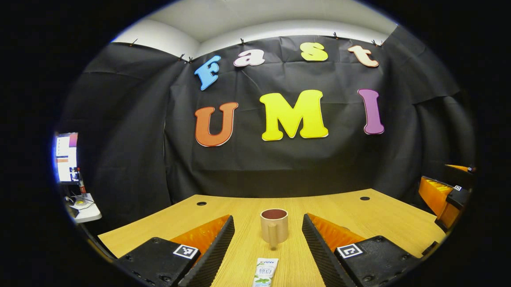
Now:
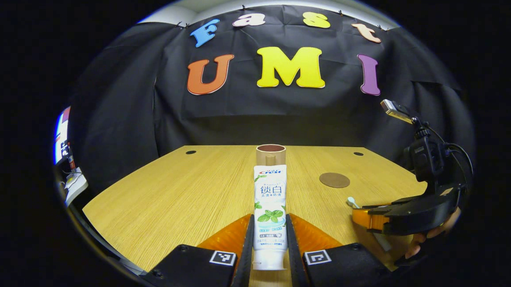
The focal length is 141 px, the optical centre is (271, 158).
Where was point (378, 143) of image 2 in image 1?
[385, 182]
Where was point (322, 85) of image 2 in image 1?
[325, 133]
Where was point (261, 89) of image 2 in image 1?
[266, 143]
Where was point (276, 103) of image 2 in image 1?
[282, 158]
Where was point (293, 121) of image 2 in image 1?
[300, 173]
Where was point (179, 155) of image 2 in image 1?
[190, 206]
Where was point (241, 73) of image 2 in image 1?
[246, 125]
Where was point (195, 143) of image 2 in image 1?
[206, 194]
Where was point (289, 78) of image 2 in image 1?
[293, 130]
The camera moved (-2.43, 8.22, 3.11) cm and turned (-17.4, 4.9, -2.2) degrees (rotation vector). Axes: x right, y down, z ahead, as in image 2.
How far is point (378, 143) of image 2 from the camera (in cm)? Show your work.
Match in image 1: (385, 182)
Lens distortion: too large to triangulate
Depth ≈ 63.6 cm
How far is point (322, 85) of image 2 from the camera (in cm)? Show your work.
Match in image 1: (325, 133)
Lens distortion: too large to triangulate
Depth ≈ 55.7 cm
